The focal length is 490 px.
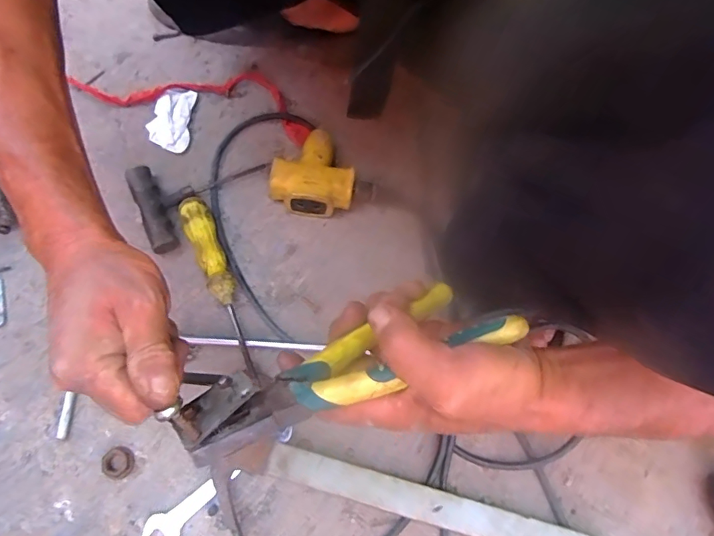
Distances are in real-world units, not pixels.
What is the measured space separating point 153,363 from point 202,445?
51 millimetres

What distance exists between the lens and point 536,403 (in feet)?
0.87

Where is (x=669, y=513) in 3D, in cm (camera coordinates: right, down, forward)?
(26.8, 21.1, 44.8)

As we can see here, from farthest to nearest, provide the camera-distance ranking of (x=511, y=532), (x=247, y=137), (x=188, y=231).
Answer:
(x=247, y=137), (x=188, y=231), (x=511, y=532)

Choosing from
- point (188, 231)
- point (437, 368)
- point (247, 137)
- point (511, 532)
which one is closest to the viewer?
point (437, 368)

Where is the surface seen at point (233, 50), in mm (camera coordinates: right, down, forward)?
(-151, -263, 590)

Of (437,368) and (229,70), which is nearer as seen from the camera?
(437,368)

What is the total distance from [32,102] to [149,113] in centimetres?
28.6

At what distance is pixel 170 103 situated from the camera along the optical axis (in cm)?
54.6

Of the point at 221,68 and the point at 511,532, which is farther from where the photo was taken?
the point at 221,68

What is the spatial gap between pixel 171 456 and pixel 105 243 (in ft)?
0.75

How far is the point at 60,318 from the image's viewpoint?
259 millimetres

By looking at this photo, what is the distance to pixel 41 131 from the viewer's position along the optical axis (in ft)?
0.90

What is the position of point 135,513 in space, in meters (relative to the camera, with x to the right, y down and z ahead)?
(-0.185, 0.203, 0.398)

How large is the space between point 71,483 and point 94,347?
228 mm

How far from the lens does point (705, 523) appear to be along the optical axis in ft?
1.45

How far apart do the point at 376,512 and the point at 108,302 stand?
289 mm

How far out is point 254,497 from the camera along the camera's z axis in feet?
1.36

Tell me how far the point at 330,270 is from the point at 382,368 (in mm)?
235

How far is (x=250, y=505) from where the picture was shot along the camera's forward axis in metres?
0.41

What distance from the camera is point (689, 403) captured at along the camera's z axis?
0.27 metres

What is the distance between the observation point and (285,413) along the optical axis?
0.886ft
